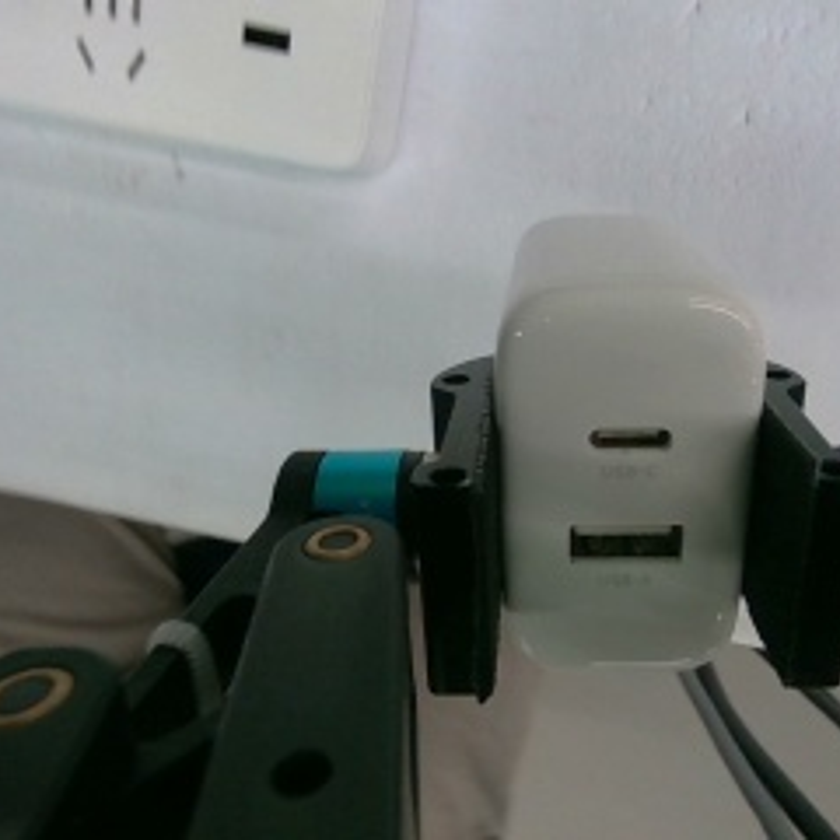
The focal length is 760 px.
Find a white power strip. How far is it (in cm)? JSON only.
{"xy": [250, 78], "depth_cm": 19.6}
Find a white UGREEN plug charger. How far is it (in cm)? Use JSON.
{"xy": [631, 358], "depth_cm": 9.0}
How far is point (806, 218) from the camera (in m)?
0.225
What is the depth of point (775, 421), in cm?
9.2
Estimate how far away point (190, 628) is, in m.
0.071
